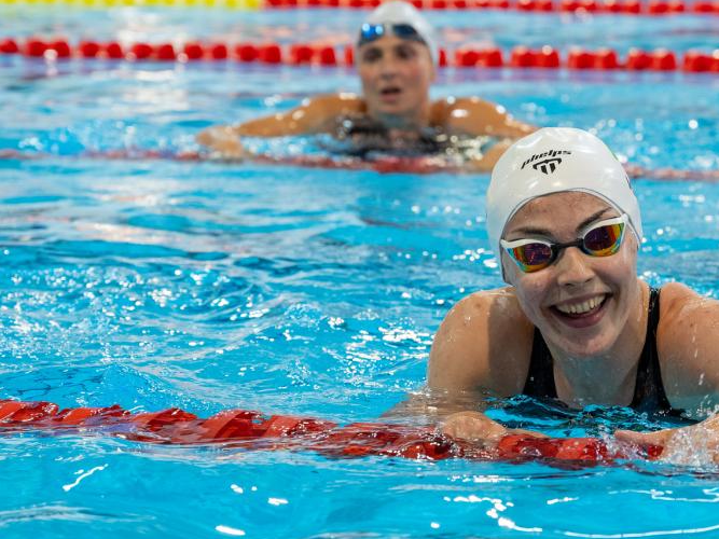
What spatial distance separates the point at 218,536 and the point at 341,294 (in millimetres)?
1935

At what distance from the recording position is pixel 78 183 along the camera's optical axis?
20.6ft

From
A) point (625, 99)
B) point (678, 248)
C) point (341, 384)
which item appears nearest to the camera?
point (341, 384)

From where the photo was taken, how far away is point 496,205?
3.05m

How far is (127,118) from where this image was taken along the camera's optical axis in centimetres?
776

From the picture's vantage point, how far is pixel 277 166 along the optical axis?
652cm

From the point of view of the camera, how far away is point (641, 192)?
5.95 metres

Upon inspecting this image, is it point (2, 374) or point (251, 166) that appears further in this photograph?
point (251, 166)

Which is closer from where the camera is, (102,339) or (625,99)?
(102,339)

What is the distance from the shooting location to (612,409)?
3.29 meters

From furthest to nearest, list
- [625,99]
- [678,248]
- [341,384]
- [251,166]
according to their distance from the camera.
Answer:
[625,99], [251,166], [678,248], [341,384]

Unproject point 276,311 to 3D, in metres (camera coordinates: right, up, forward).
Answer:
(-0.23, -0.11, 4.55)

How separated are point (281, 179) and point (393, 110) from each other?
1.92 ft

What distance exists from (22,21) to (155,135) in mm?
4797

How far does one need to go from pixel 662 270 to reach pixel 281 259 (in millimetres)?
1169

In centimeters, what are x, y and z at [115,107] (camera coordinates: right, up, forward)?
(-119, 79, 809)

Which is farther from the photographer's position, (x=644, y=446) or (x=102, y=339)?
(x=102, y=339)

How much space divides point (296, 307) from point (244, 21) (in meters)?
7.55

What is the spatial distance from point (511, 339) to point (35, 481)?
3.13 feet

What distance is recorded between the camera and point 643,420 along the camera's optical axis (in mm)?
3271

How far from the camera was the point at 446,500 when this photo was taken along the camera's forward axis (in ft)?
9.56

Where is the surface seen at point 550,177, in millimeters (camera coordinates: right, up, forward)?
(348, 168, 2972)

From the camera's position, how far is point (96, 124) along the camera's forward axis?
754 centimetres
